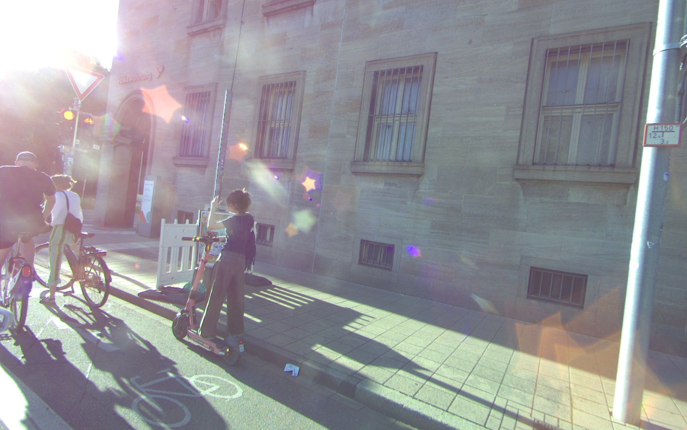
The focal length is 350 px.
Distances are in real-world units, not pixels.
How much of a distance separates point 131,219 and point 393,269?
12.2m

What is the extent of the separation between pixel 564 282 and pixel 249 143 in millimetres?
7989

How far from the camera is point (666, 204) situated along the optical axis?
10.0 ft

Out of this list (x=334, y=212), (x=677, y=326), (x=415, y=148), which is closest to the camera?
(x=677, y=326)

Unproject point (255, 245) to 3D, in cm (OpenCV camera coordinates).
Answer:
(-104, 24, 409)

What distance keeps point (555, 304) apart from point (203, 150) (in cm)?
978

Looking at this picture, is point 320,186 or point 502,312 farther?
point 320,186

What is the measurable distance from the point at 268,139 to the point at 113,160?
7839 millimetres

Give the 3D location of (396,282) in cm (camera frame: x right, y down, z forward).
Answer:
(106, 115, 727)

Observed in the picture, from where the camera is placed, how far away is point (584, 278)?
572 centimetres

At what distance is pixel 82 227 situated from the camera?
15.6 feet

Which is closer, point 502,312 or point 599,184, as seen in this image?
point 599,184

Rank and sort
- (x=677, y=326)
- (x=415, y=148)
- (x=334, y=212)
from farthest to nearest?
(x=334, y=212) → (x=415, y=148) → (x=677, y=326)

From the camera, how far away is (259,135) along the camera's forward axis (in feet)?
31.5

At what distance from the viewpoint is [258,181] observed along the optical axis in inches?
373

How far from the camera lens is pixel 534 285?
6109mm

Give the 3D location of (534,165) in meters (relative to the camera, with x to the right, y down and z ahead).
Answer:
(3.28, -0.99, 6.12)

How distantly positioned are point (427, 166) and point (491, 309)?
2.87 meters

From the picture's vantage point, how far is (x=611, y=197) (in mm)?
5518

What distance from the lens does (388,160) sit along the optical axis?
788cm

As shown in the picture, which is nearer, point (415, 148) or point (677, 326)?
point (677, 326)

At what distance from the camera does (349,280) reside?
7838mm

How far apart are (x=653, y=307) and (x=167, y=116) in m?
13.0
